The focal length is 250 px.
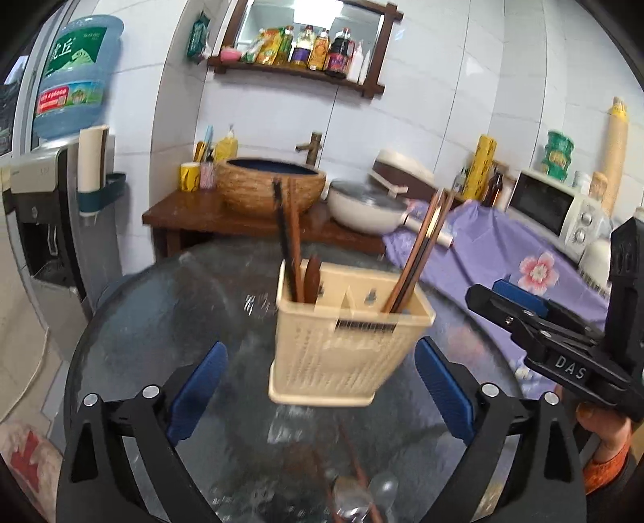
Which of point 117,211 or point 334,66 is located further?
point 334,66

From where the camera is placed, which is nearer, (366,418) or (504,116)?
(366,418)

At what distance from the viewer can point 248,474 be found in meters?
0.178

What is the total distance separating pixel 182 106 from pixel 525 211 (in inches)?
56.76

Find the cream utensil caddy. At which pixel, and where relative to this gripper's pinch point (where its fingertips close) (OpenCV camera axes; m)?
(341, 342), offset (0.018, 0.028, 0.079)

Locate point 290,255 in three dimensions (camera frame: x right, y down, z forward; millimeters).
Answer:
(-30, -14, 230)

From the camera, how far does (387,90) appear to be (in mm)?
896

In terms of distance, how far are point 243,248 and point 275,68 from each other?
30.60 inches

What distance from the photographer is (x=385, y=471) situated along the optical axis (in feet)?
0.669

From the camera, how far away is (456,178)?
1146mm

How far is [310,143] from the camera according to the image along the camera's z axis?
0.931m

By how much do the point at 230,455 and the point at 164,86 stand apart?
2.992 ft

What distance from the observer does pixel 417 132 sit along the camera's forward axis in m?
1.021

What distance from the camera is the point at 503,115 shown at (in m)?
0.883

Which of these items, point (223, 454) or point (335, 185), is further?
point (335, 185)

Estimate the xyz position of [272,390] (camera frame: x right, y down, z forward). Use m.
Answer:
(-0.060, 0.146, 0.271)

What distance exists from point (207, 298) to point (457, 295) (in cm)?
71.5

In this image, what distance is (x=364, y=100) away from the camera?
3.016ft

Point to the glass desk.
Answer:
[161, 321]
